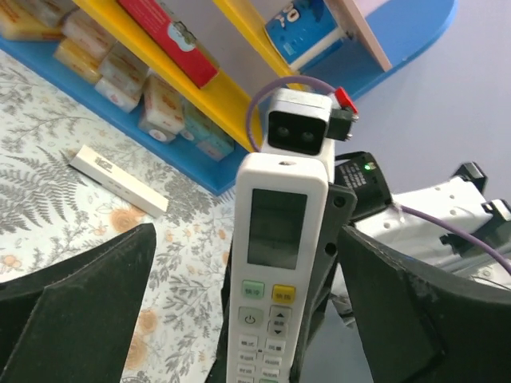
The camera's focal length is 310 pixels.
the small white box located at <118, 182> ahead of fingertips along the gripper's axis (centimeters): 22
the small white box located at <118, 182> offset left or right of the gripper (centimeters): left: 19
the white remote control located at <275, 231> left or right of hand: right
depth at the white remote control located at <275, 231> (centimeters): 13
